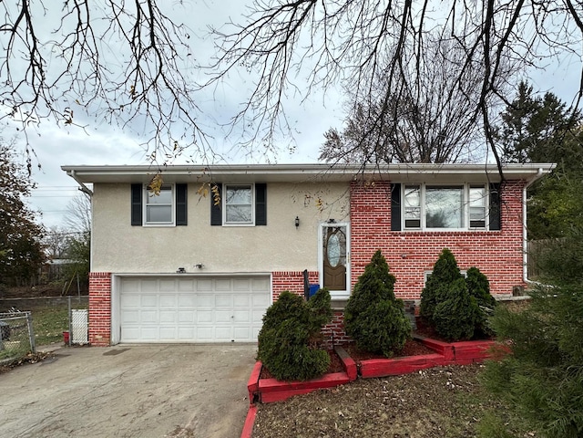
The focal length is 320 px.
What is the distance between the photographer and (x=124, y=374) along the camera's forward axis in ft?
19.5

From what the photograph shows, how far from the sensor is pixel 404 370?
13.6 ft

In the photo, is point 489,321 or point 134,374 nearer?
point 489,321

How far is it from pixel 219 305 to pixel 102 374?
9.71 feet

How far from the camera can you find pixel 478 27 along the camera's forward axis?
328 cm

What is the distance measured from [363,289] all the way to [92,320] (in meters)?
7.27

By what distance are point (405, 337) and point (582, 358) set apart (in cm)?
251

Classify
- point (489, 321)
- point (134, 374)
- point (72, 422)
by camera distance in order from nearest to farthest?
point (489, 321) < point (72, 422) < point (134, 374)

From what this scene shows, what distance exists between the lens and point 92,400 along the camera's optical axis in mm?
4828

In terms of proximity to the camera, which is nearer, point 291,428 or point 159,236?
point 291,428

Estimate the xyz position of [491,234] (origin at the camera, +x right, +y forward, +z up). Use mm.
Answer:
(4989, 7883, -398)

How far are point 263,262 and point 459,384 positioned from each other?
202 inches

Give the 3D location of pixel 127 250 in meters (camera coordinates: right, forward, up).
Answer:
(-4.22, 8.12, -0.81)

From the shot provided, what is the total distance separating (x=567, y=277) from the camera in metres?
2.10

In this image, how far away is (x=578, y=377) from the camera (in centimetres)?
187

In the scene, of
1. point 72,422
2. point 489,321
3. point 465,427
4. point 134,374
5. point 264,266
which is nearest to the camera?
point 489,321

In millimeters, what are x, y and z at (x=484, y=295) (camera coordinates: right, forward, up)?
(2999, 4918, -1184)

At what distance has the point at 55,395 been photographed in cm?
507

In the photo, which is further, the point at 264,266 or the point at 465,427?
the point at 264,266

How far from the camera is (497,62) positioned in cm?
303

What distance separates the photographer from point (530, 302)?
7.66 feet

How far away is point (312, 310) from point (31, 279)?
2172 centimetres

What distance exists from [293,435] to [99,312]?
23.1 ft
